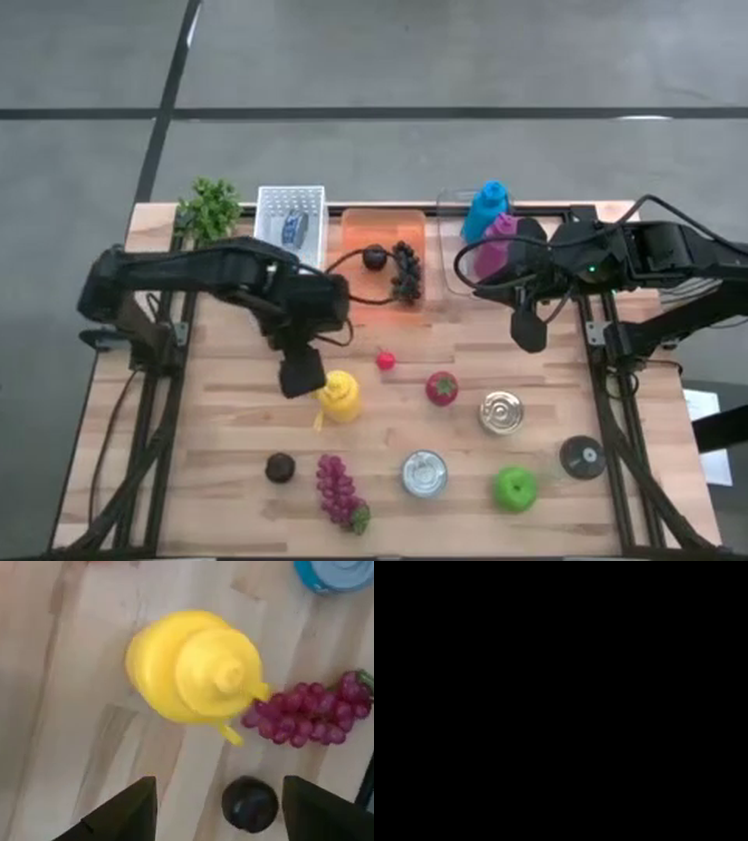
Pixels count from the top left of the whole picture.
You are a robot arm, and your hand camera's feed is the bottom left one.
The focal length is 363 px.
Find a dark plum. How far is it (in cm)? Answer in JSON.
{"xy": [251, 803], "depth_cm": 35.3}
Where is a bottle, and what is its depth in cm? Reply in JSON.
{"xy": [192, 667], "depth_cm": 17.7}
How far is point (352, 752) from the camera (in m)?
0.423
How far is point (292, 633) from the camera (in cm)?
37.7
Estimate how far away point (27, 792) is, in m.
0.346
